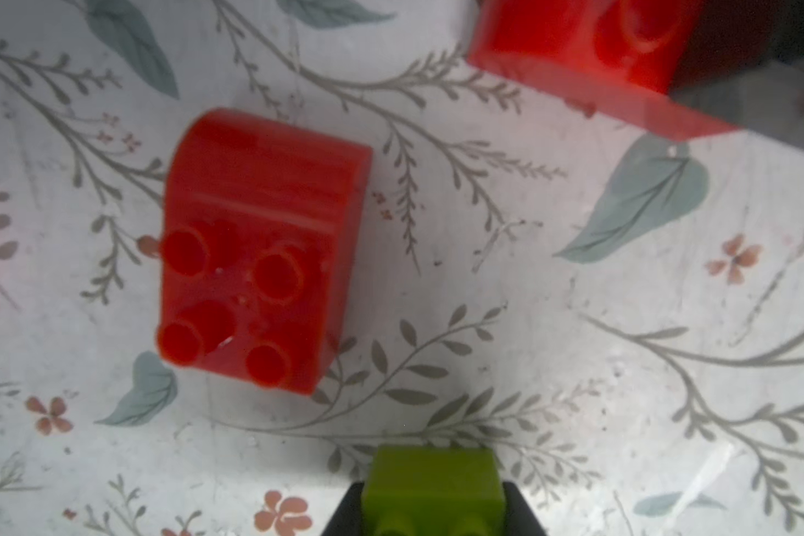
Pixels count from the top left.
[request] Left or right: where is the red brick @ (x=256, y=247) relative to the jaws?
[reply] From what I can see, left.
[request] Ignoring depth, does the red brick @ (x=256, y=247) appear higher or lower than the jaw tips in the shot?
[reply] In the shot, the red brick @ (x=256, y=247) appears higher than the jaw tips.
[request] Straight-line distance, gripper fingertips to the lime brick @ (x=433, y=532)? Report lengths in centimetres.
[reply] My estimate: 1.8 cm.
